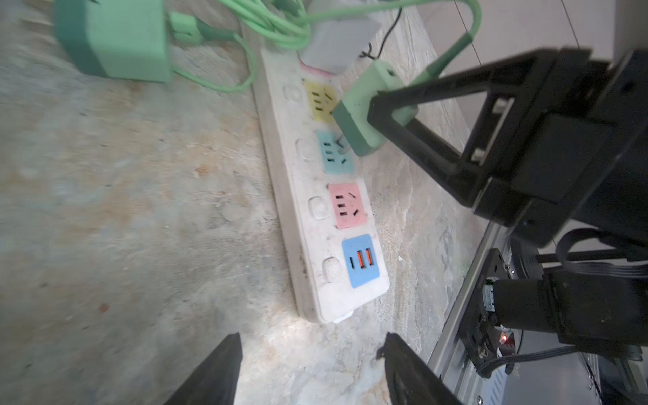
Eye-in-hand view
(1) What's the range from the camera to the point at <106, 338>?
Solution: 4.3 inches
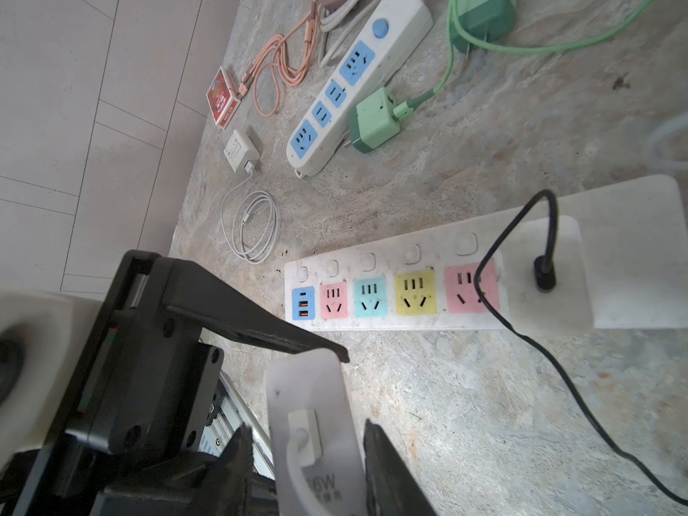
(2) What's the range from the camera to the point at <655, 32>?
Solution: 8.8 inches
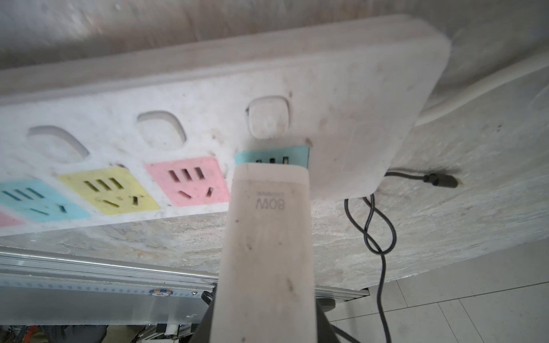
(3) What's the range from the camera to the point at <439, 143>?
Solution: 5.1 inches
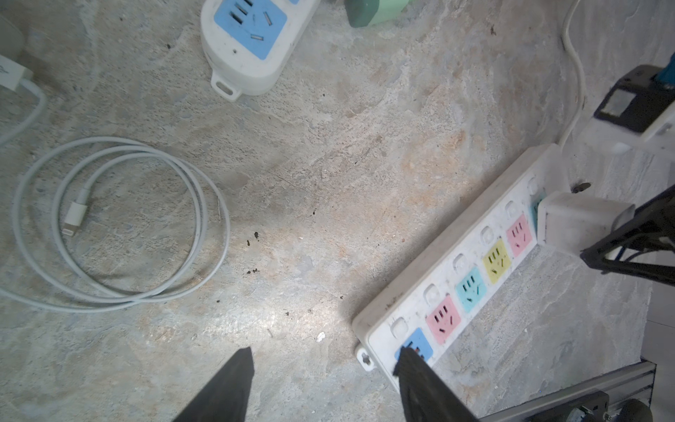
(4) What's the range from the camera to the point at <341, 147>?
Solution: 7.9 inches
